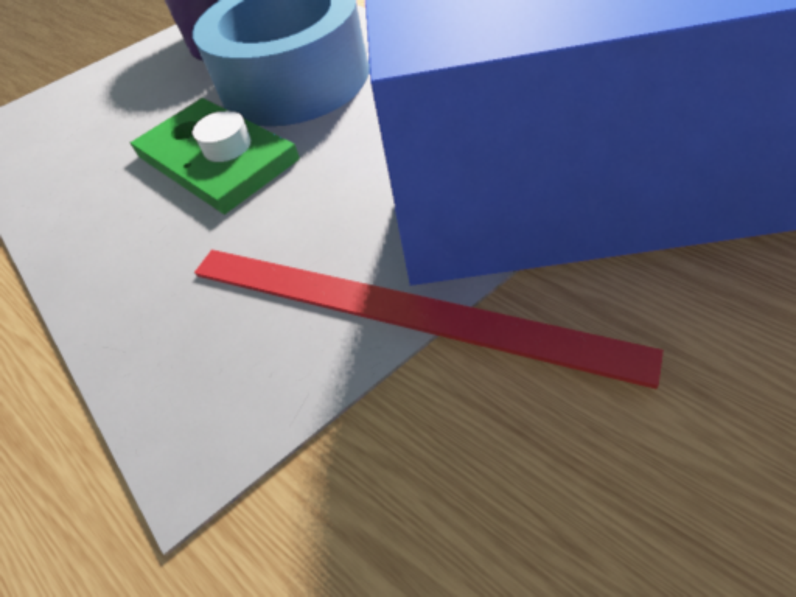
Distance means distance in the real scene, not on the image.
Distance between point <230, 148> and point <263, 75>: 52 mm
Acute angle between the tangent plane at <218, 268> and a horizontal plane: 1 deg
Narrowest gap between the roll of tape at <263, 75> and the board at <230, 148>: 4 mm
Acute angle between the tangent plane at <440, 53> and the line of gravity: 90 deg
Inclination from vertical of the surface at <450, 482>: 90 deg
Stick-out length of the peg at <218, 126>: 14 mm
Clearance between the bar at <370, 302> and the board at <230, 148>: 30 mm
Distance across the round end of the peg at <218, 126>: 30 mm
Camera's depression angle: 51 deg
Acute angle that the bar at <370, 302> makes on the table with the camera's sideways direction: 22 deg
